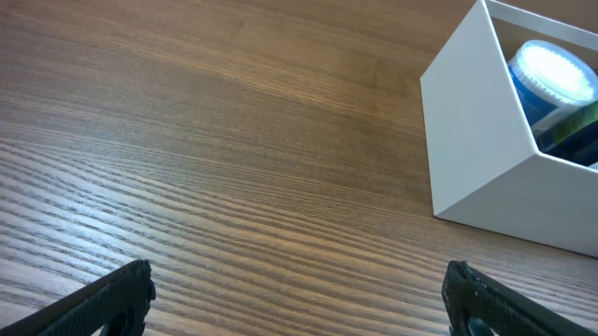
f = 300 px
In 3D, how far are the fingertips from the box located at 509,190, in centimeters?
18.8 centimeters
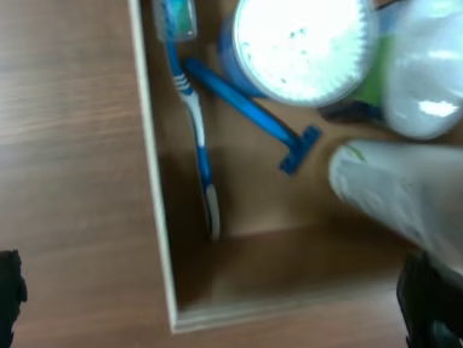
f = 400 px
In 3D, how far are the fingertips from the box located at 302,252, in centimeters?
18.4 centimeters
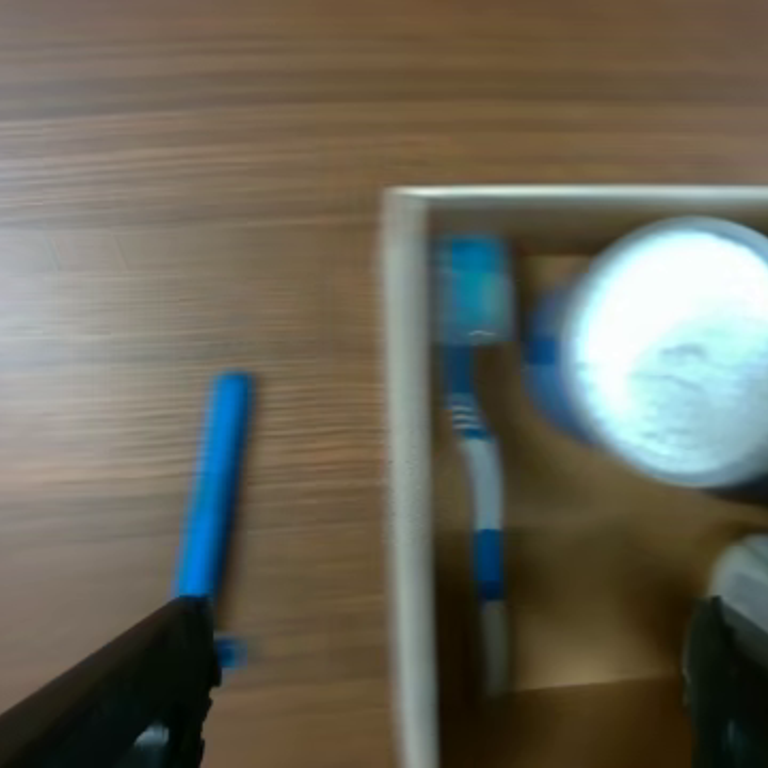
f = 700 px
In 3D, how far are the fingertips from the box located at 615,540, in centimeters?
20.9 centimeters
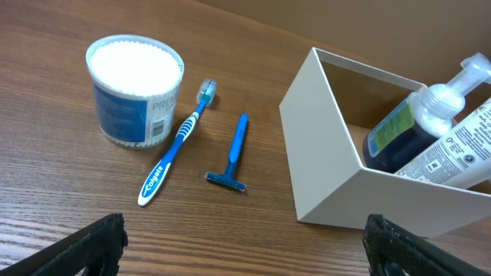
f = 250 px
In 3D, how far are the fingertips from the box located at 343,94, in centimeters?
31.8 centimeters
